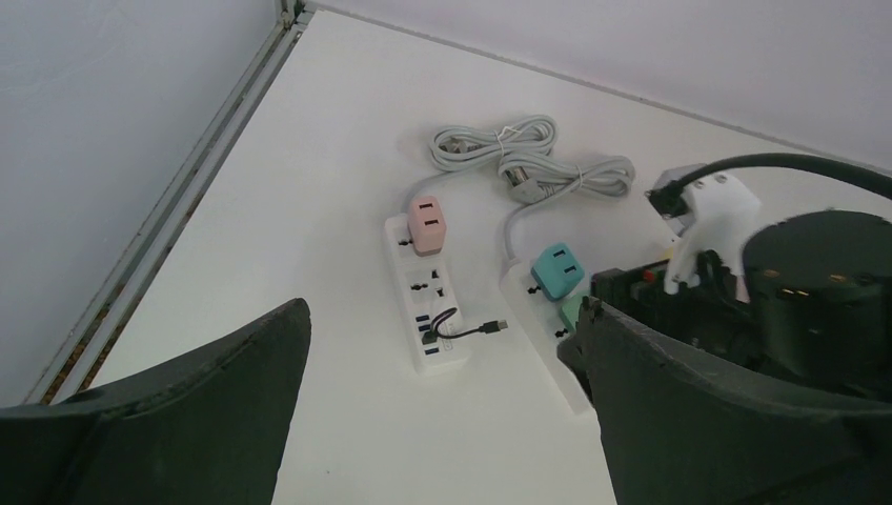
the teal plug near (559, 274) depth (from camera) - 41.2 centimetres
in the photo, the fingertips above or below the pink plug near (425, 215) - Below
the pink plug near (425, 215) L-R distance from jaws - 1.8 centimetres to the left
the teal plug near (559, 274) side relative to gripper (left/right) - Right
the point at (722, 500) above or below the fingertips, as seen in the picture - Below
